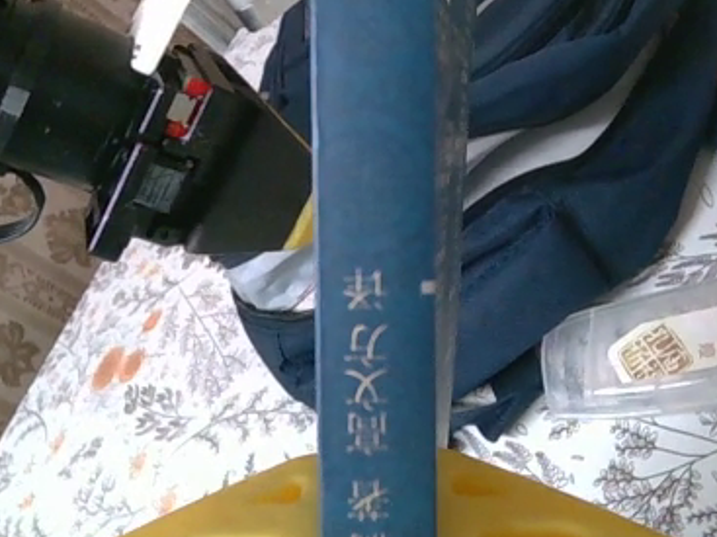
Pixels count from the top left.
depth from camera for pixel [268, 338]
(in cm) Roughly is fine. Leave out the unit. 38
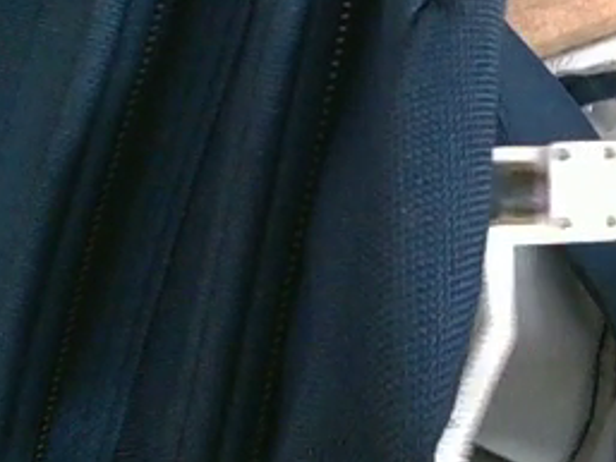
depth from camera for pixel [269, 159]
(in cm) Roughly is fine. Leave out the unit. 12
